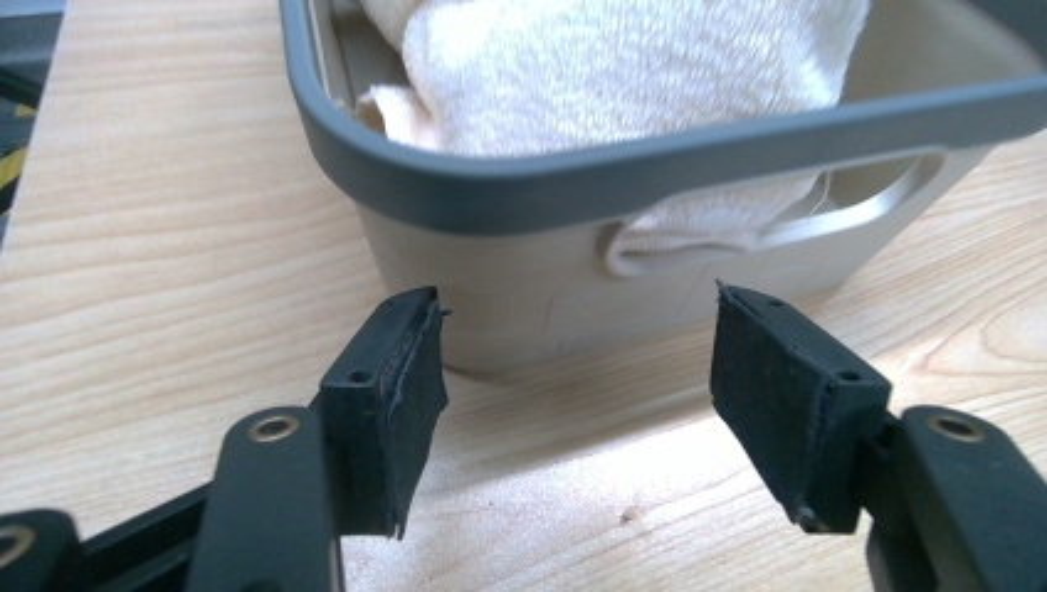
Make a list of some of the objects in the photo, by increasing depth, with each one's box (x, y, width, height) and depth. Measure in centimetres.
- gray plastic bin: [282, 0, 765, 372]; 10.8 cm
- white towel: [361, 0, 508, 254]; 12.2 cm

